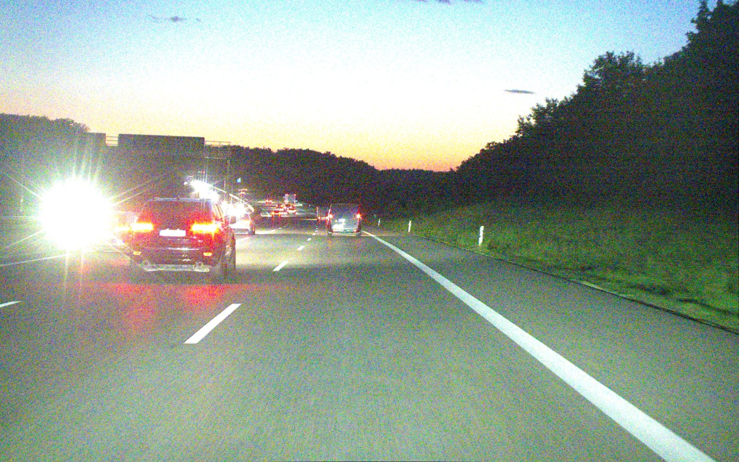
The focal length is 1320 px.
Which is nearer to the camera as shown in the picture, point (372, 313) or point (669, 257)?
point (372, 313)

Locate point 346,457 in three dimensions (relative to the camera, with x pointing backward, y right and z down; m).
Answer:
(-8.15, -0.13, 1.42)

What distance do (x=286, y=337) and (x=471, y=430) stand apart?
6774mm

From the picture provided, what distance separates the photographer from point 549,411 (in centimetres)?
1023

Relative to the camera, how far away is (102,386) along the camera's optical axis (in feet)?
37.0

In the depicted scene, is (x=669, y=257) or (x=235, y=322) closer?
(x=235, y=322)

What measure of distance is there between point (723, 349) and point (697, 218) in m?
26.9

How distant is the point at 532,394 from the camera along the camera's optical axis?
1114 cm

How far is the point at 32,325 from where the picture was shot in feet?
54.9

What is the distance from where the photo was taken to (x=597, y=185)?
204 ft

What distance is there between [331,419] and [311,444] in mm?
950

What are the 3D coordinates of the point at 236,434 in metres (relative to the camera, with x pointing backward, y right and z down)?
(-8.99, -0.89, 1.41)

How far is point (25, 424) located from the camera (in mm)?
9262

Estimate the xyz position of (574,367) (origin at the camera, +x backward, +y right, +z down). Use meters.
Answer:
(-13.08, 2.06, 1.39)

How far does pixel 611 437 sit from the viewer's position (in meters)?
9.07

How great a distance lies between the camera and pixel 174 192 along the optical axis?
80.7ft

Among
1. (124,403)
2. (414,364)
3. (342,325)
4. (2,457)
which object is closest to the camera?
(2,457)

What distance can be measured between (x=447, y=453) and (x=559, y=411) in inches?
82.4

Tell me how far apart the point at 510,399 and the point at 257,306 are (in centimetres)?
1006

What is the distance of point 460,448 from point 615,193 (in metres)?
53.0

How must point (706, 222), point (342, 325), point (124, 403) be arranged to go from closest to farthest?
point (124, 403) → point (342, 325) → point (706, 222)

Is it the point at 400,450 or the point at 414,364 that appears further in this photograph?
the point at 414,364

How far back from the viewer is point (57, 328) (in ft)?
54.1
